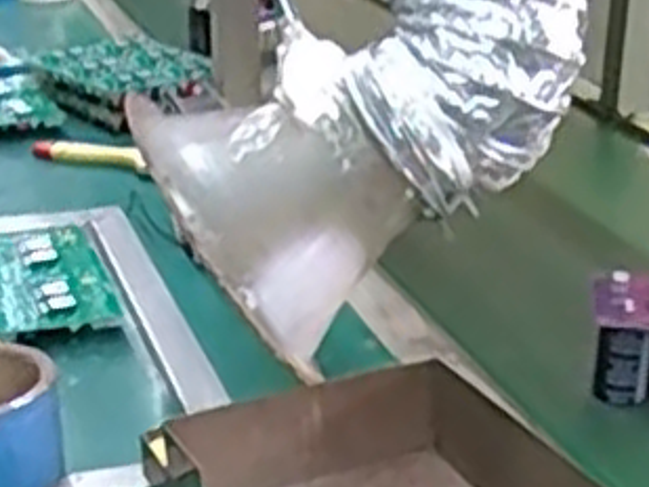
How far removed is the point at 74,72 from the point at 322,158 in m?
0.81

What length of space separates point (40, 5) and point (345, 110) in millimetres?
1529

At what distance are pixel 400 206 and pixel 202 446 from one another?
213 mm

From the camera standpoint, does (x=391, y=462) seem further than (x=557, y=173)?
No

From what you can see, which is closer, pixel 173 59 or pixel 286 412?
pixel 286 412

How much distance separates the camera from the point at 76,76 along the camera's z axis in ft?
4.90

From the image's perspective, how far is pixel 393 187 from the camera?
78.2 centimetres

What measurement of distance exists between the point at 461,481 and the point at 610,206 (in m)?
0.81

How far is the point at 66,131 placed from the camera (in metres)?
1.41

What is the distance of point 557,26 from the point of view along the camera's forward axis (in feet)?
2.50

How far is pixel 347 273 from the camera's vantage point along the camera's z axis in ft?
2.59

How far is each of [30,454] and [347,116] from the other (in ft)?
0.89

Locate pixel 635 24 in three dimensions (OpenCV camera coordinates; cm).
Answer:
(33.7, -23.7, 142.2)

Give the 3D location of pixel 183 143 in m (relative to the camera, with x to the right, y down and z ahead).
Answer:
(-0.083, -0.059, 0.764)

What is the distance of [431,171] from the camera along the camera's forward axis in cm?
76.2

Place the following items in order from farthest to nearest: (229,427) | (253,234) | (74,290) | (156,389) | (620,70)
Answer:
1. (620,70)
2. (74,290)
3. (156,389)
4. (253,234)
5. (229,427)

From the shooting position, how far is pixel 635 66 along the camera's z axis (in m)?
1.44

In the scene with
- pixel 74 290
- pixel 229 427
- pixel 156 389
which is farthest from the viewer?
pixel 74 290

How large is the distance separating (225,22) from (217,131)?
0.53 metres

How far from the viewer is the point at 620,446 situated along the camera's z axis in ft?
2.62

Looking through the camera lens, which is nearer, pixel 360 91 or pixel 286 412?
pixel 286 412

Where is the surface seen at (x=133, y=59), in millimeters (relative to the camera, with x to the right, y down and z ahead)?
(-220, -211, 1494)

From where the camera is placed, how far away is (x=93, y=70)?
149.1 cm
